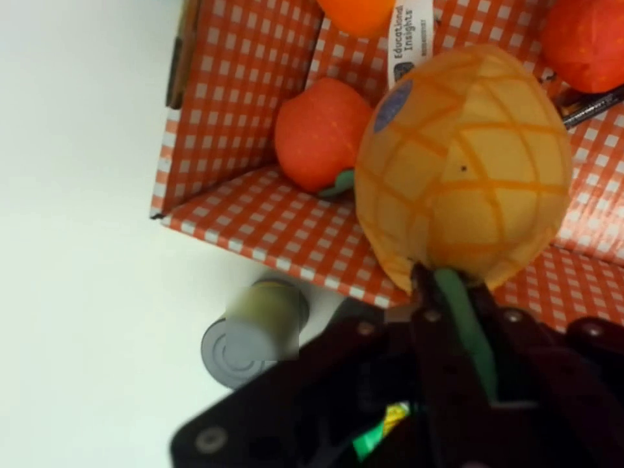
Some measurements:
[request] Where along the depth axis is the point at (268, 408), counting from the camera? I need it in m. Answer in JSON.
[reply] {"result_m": 0.093}
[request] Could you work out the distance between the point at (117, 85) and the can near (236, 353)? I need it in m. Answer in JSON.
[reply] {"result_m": 0.173}
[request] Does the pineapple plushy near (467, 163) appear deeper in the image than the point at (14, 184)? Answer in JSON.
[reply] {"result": false}
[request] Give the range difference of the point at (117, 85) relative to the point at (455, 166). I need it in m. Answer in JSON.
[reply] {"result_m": 0.154}
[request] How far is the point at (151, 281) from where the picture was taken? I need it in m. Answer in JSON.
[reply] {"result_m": 0.325}
